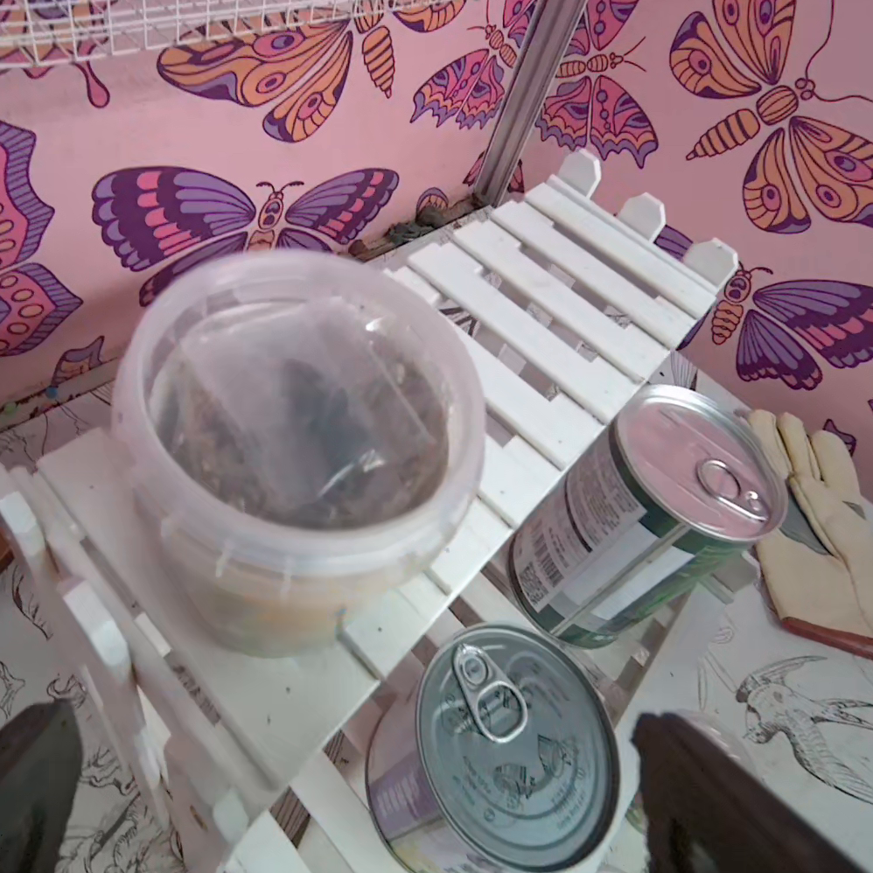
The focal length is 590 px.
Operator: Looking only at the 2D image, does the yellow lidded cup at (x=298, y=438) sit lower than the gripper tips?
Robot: no
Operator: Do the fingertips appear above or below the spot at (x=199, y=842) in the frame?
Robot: above
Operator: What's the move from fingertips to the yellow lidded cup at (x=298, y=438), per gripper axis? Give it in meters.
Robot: left: 0.010, then up: 0.038, then forward: 0.026
